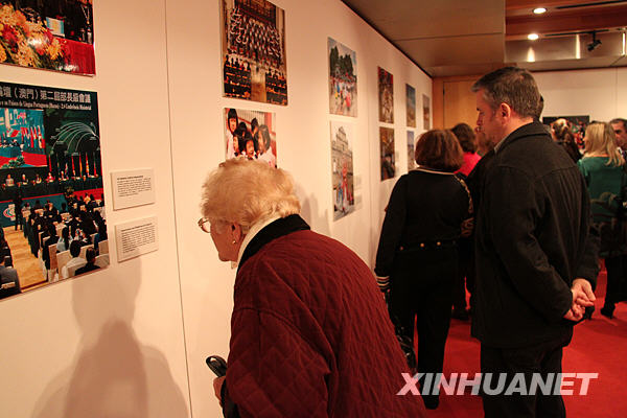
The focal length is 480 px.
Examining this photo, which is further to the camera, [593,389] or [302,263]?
[593,389]

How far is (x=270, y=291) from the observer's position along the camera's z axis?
1.14 meters

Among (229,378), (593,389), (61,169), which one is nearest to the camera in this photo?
(229,378)

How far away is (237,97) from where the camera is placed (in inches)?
90.2

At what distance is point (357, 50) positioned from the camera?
4223 mm

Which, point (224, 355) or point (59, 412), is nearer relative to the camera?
point (59, 412)

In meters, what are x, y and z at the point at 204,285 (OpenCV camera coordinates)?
(-0.49, 0.34, 2.13)

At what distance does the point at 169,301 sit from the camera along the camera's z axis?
190 centimetres

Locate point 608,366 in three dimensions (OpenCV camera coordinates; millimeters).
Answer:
(2333, 1243, 3785)

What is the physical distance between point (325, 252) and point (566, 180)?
46.6 inches

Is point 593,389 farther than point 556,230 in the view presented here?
Yes

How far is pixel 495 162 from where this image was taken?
197 centimetres

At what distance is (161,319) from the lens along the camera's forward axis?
1860 millimetres

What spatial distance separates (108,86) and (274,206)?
0.71m

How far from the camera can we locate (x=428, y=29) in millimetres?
5031

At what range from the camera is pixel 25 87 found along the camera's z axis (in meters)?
1.29

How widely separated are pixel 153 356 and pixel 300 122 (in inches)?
65.9

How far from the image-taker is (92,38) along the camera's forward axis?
4.89 feet

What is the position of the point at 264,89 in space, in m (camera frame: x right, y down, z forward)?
(-0.26, -0.63, 2.52)

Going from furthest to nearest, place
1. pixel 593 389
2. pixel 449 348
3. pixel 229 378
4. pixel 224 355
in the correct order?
pixel 449 348 → pixel 593 389 → pixel 224 355 → pixel 229 378

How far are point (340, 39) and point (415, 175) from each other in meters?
1.44

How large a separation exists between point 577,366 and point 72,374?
3.75 meters

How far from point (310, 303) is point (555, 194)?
4.00ft
